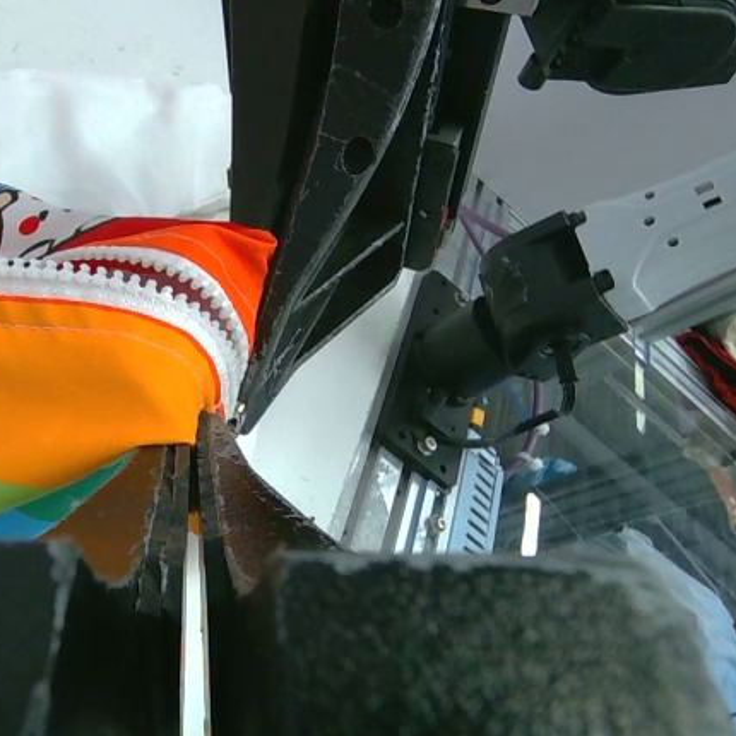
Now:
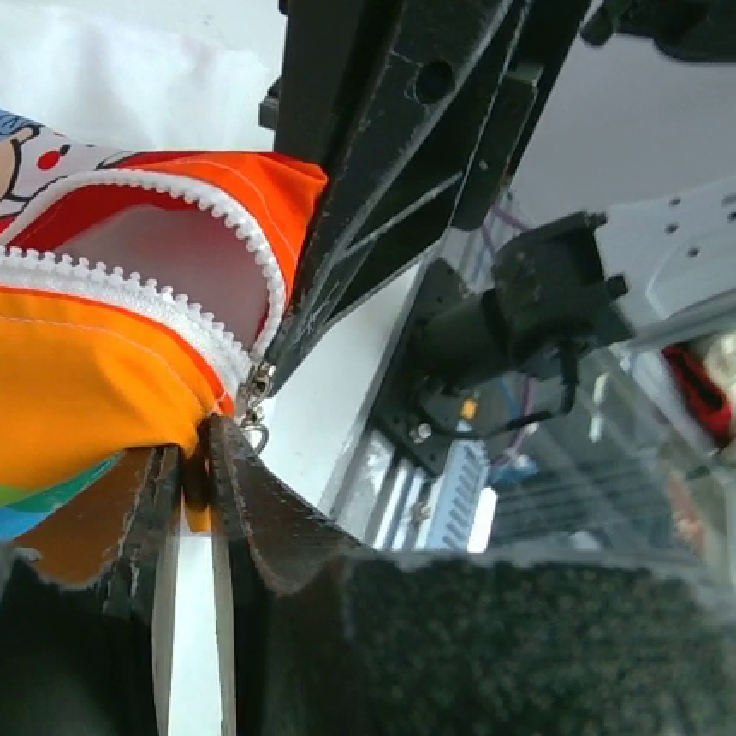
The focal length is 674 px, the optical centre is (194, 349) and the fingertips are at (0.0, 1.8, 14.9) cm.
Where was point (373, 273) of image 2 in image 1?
[337, 313]
